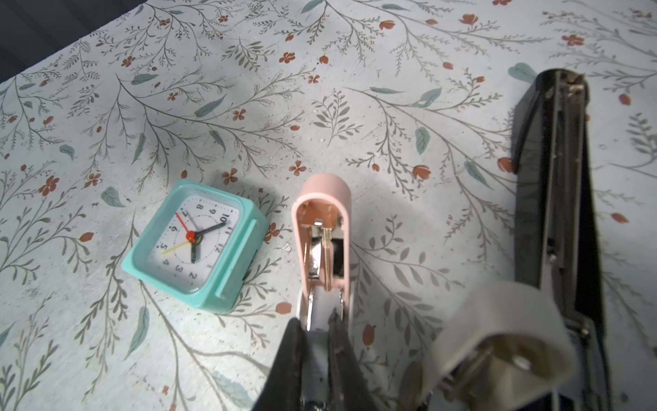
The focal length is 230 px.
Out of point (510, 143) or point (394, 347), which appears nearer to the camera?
point (394, 347)

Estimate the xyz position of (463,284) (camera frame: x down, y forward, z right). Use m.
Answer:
(0.043, 0.126, 0.081)

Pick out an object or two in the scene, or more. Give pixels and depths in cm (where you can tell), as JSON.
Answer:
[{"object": "long black stapler", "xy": [554, 178], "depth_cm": 11.6}, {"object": "small pink stapler", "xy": [322, 199], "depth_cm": 8.5}, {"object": "pale band", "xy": [498, 312]}]

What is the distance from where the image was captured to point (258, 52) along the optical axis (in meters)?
0.248

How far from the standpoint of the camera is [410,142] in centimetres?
17.0

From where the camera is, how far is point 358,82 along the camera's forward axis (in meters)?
0.204

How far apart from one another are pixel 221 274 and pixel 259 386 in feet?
0.192

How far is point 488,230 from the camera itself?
0.136m

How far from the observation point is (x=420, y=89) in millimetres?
190

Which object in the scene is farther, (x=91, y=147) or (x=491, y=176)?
(x=91, y=147)

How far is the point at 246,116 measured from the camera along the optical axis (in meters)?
0.209

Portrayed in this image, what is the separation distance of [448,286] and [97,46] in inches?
18.82

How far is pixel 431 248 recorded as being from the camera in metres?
0.136

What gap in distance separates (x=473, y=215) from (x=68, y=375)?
0.261m

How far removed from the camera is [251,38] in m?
0.261

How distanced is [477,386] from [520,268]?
0.061m

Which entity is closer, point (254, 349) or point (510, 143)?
point (254, 349)

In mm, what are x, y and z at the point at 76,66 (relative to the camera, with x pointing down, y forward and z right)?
(-162, 298, -311)
